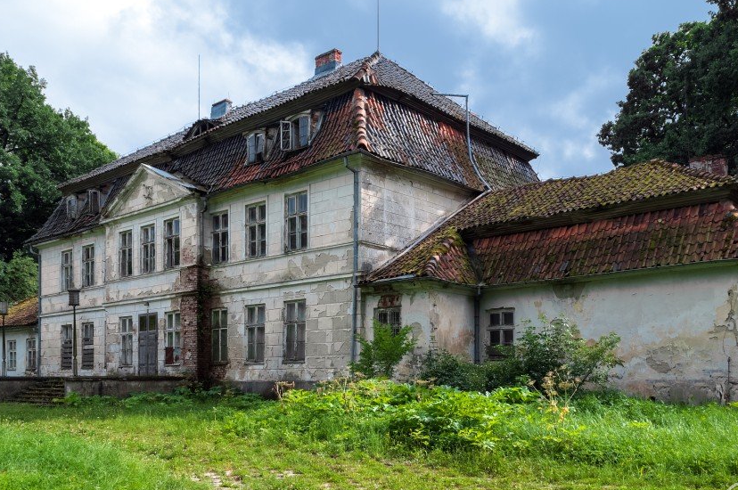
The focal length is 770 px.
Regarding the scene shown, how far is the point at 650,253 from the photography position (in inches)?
591

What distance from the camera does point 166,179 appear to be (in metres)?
23.1

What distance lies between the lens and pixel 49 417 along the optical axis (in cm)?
1693

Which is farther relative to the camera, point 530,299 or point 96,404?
point 96,404

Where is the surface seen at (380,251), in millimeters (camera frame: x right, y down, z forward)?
(277, 161, 18827)

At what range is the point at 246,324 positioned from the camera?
21165mm

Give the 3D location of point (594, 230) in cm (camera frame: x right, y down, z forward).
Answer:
(486, -32, 1636)

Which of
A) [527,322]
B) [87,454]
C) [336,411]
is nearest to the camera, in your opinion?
[87,454]

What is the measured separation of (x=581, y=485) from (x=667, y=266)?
8033mm

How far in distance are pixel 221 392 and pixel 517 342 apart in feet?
27.6

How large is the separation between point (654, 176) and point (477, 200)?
203 inches

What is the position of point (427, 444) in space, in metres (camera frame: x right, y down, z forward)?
(0.74, 2.51, 9.74)

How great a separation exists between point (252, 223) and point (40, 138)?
24469 millimetres

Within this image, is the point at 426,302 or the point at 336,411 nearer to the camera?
the point at 336,411

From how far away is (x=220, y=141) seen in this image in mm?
23089

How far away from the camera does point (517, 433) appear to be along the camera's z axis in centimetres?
943

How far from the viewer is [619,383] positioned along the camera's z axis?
1538 cm

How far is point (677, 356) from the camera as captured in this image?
14.6 metres

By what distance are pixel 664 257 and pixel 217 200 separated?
41.4ft

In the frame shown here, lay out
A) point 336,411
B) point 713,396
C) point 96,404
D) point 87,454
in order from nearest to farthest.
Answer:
1. point 87,454
2. point 336,411
3. point 713,396
4. point 96,404

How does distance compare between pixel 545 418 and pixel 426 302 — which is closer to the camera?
pixel 545 418

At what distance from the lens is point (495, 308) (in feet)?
58.1

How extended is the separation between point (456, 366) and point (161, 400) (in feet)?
27.8
